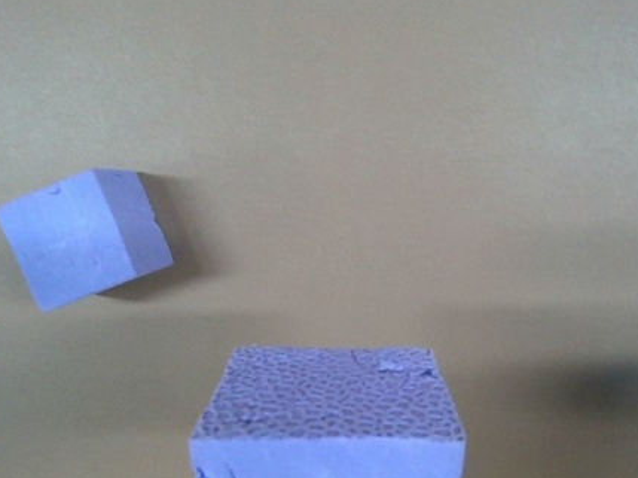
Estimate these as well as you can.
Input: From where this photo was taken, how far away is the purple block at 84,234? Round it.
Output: Around 30 centimeters
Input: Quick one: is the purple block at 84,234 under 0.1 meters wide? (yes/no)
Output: Yes
